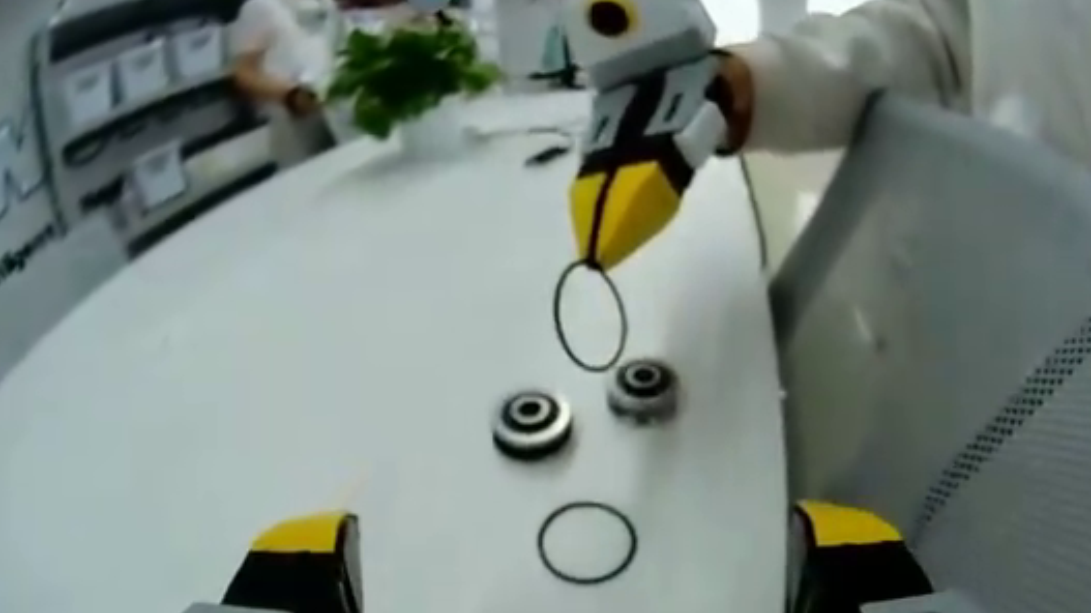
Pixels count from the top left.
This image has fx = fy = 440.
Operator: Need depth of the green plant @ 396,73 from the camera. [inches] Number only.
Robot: 27.5
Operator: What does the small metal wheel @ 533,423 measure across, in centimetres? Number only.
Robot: 4.0
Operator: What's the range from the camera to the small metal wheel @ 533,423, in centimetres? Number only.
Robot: 21.7
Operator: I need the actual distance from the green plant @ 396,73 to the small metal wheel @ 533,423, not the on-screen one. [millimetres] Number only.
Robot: 764
